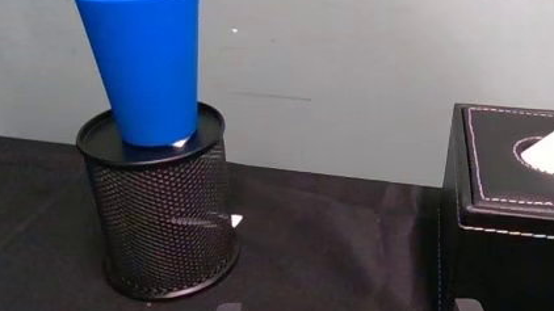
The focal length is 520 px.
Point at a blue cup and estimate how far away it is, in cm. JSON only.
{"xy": [141, 22], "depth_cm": 24.6}
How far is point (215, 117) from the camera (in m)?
0.317
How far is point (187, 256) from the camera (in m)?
0.304
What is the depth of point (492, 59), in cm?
62.5
